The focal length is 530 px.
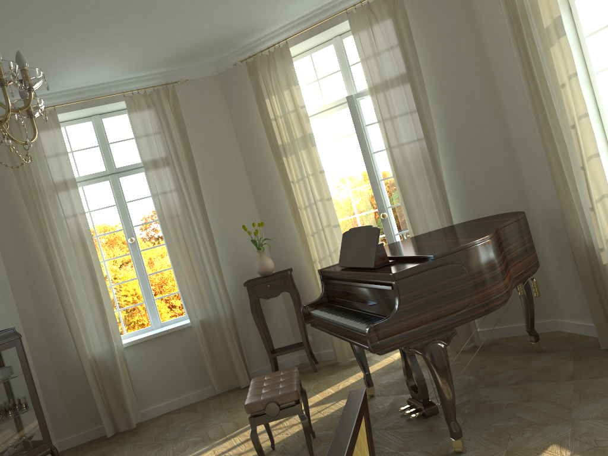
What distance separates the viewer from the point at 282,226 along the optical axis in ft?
19.6

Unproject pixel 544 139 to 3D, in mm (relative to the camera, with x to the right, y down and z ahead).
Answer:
(1835, -678, 4023)

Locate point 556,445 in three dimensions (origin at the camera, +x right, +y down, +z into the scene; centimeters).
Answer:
(141, 121, 294)

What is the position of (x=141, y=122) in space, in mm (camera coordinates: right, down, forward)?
(-1760, -1145, 5687)

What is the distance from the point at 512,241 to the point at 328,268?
145 centimetres

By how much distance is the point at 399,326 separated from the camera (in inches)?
119

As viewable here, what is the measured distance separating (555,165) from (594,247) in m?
0.68

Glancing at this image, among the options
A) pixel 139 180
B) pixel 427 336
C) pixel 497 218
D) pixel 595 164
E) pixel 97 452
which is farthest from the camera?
pixel 139 180

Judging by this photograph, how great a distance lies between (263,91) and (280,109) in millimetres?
297

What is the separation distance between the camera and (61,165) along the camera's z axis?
5376mm

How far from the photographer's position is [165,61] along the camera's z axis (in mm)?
5537

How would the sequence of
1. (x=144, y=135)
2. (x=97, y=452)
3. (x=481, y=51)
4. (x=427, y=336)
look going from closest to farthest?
(x=427, y=336)
(x=481, y=51)
(x=97, y=452)
(x=144, y=135)

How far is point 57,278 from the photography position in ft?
17.4

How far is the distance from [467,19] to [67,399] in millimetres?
5422

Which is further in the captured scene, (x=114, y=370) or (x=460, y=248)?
(x=114, y=370)

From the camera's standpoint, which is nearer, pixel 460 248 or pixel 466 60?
pixel 460 248

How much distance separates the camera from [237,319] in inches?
235

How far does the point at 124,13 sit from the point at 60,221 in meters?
2.27

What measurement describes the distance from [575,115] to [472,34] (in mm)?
1486

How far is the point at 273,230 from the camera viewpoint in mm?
6049

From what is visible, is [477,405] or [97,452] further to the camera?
[97,452]

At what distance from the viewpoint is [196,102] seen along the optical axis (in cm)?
600

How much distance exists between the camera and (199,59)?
18.9ft
